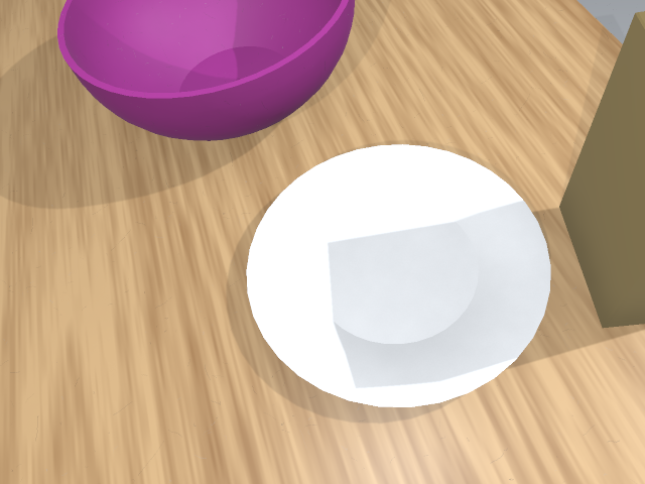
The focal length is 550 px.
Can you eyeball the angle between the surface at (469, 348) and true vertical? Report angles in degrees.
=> 77
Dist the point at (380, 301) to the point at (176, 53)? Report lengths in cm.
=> 30
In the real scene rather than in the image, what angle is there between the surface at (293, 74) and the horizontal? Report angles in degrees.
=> 87
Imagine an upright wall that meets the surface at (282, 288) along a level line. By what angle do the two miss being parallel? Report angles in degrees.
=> 77
